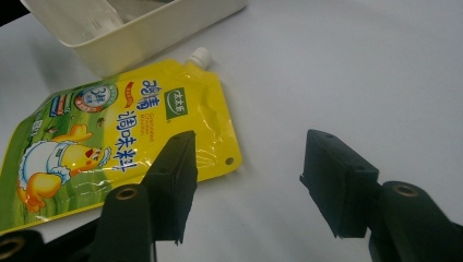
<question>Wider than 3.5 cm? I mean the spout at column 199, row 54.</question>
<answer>No.</answer>
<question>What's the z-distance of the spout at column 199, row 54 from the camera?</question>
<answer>Close to 0.241 m.</answer>
